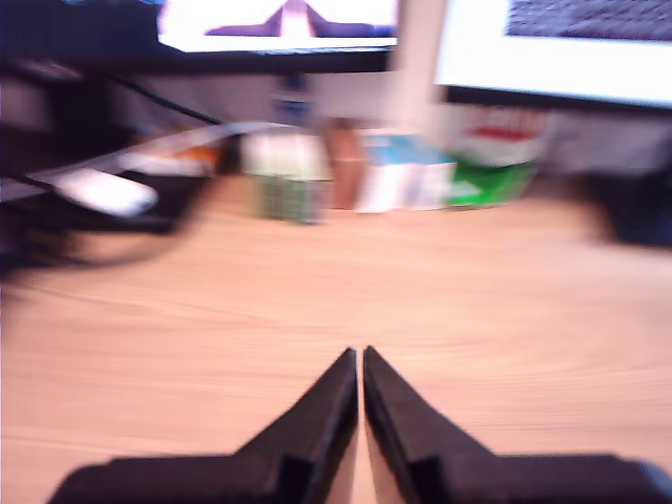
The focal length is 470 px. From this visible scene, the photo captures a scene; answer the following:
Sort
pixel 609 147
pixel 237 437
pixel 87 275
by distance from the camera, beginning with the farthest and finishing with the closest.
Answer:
1. pixel 609 147
2. pixel 87 275
3. pixel 237 437

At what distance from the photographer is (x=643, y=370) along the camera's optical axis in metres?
0.375

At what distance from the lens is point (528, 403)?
33.5cm

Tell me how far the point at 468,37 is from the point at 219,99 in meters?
0.287

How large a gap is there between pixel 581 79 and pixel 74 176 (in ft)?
1.525

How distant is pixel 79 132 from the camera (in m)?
0.496

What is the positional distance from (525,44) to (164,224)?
0.349 meters

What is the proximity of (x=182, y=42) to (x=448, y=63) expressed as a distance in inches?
9.69

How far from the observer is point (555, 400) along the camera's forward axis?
342mm

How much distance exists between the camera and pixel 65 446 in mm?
229

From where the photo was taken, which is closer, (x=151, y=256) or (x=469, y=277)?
(x=151, y=256)

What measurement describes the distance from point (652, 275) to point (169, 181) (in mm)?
468

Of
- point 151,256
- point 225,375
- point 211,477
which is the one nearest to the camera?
point 211,477

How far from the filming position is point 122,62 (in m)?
0.442

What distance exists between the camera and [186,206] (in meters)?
0.441

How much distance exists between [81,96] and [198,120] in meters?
0.122

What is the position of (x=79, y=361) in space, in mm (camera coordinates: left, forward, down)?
(154, 273, 58)

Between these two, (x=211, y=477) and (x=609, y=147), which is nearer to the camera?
(x=211, y=477)

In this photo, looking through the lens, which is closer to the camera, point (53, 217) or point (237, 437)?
point (237, 437)

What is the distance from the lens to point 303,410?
3.74 inches

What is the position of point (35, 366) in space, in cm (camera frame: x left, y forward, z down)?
(17.2, 26.3, 5.8)

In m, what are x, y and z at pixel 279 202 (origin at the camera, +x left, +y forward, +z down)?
(0.067, 0.468, -0.059)

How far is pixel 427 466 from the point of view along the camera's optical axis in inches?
2.46
